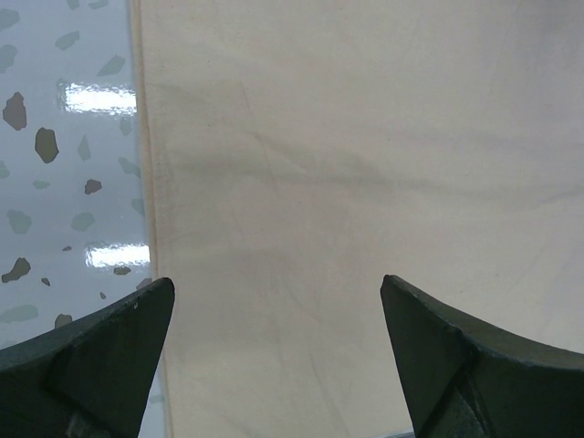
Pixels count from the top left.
Give me the range from the camera to the spot at pixel <429, 353>. [cm] A rough figure will do.
Answer: 10cm
between the spot at pixel <142, 26> and the spot at pixel <535, 30> which is further from camera
Answer: the spot at pixel <535, 30>
Camera distance of the spot at pixel <164, 122> (cm)? A rough figure will do.
Answer: 23cm
